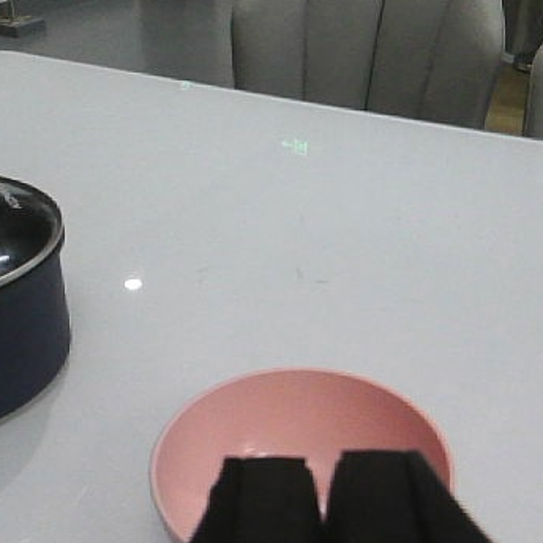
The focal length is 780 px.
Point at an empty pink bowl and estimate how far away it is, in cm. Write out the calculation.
Position in the image: (302, 445)
Opposite edges: (150, 475), (423, 414)
Size in the image = √((423 - 150)² + (475 - 414)²) = 280 px
True size ≈ 13.4 cm
Depth = focal length · true size / size in the image = 780 · 13.4 / 280 = 37.3 cm
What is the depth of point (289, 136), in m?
0.865
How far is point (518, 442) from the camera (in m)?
0.446
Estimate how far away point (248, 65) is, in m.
1.378
